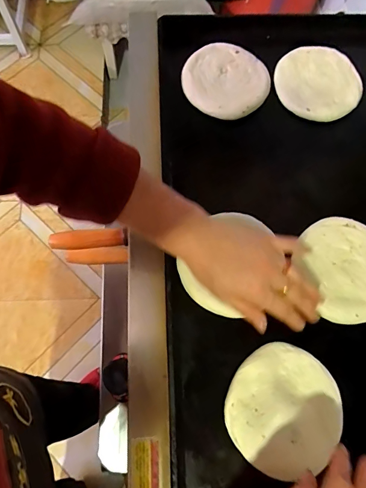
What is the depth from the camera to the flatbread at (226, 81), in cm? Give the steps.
Edges: (181, 81), (270, 81)
Real span across the line of sight ≈ 13.2 cm
Span in pixels = 270 - 181 = 89 px
Focal length ≈ 370 px
Depth = focal length · real span / span in pixels = 370 · 13.2 / 89 = 54.9 cm
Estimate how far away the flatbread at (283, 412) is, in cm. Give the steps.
Edges: (285, 342), (285, 482)
Real span across the line of sight ≈ 14.9 cm
Span in pixels = 482 - 342 = 140 px
Depth = focal length · real span / span in pixels = 370 · 14.9 / 140 = 39.4 cm
